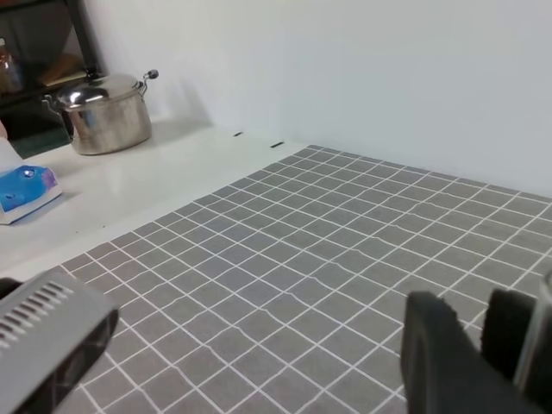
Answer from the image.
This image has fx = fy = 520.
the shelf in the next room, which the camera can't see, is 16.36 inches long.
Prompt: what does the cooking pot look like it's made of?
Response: shiny metal, probably stainless steel

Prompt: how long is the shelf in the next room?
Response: 16.36 inches

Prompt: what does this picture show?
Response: a grey gridded surface next to a white one with a lidded metal pot on it, seen past some blurry gripper parts.

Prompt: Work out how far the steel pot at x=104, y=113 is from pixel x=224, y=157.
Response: I'd say 0.339 meters.

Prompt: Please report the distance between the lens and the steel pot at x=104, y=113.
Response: 1.196 meters.

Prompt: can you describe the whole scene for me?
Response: a grey surface with a grid of pale lines fills most of the view, with a white surface and a white wall behind it. a shiny lidded pot sits at the upper left, near a blue and white package at the left edge. dark and silver parts, likely the gripper's, poke in along the bottom.

